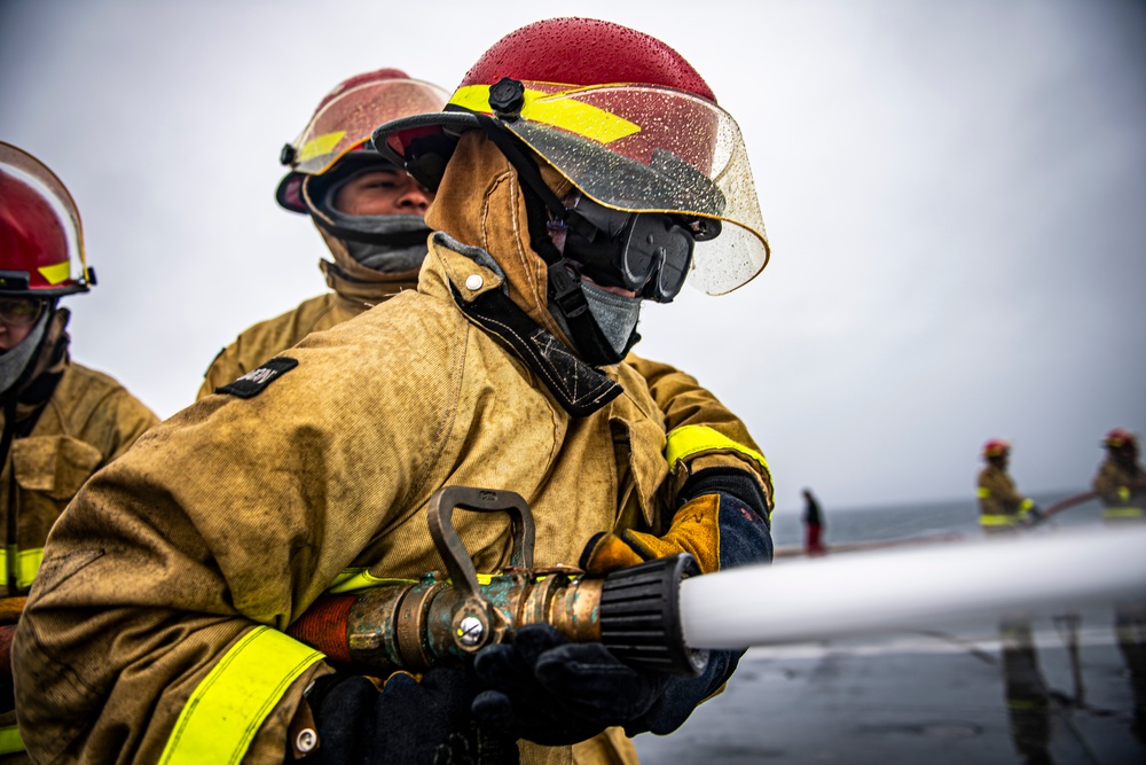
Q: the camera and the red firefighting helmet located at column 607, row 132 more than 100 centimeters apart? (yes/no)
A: No.
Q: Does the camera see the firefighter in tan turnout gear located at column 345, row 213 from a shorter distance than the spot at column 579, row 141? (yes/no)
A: No.
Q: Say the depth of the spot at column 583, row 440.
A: 73.1 centimeters.
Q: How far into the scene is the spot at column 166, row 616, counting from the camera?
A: 57.0 centimeters.
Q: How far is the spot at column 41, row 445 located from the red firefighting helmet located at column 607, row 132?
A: 78.7 centimeters.
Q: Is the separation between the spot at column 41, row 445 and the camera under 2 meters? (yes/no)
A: Yes.
